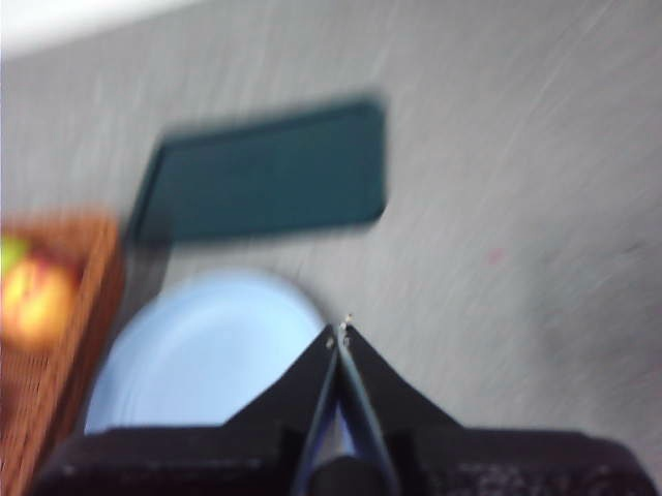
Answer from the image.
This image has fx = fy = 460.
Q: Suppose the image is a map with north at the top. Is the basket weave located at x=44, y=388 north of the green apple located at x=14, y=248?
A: no
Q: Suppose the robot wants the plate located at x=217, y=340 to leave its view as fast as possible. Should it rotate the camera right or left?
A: right
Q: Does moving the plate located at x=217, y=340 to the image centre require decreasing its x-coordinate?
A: no
